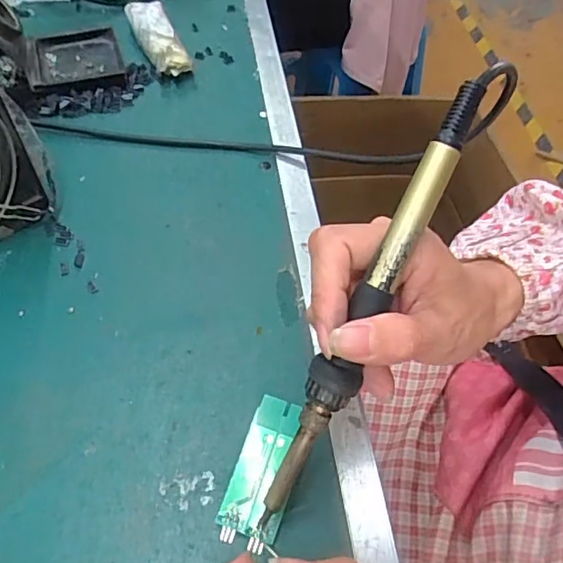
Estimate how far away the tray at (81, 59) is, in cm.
43.3
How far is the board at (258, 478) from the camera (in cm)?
26.2
